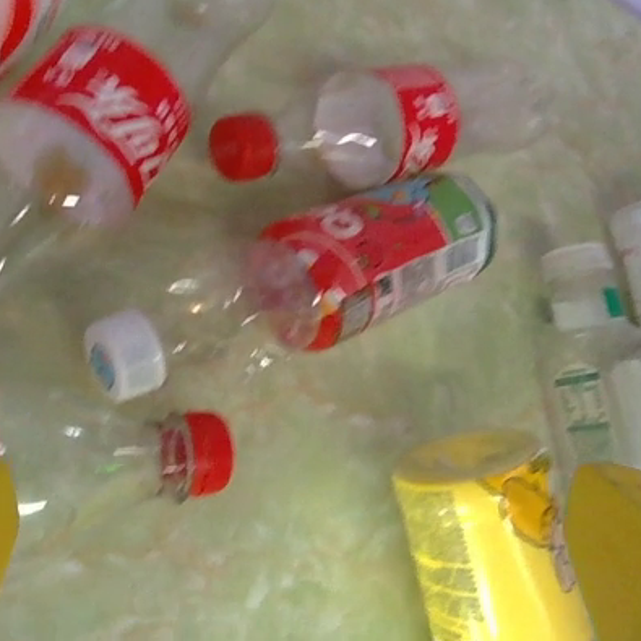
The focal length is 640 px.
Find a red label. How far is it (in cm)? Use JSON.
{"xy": [96, 78], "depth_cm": 22.5}
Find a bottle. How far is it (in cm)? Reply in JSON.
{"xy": [382, 125], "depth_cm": 31.0}
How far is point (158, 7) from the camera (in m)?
0.289
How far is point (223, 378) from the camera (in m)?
0.283
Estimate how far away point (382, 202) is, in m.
0.294
